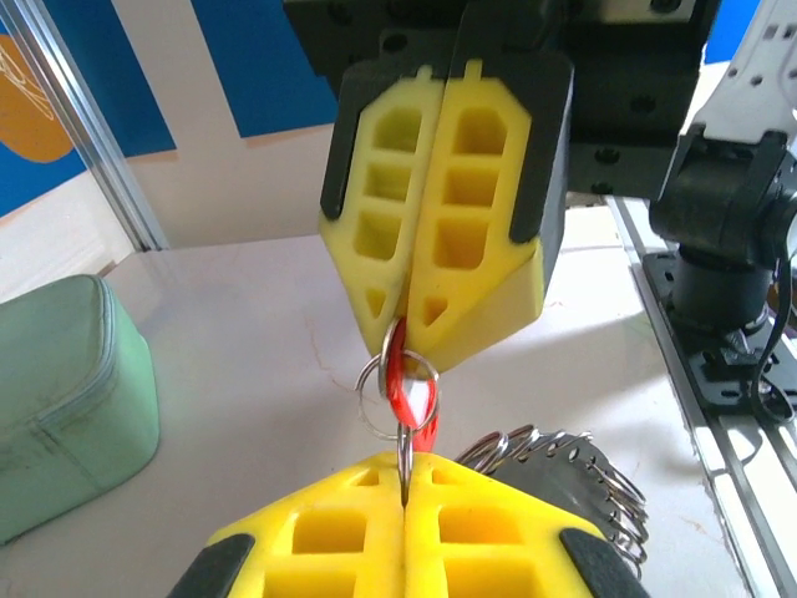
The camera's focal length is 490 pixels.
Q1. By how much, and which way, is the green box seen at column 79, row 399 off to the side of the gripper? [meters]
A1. left: 0.228

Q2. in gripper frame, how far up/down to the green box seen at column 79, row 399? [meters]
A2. down: 0.140

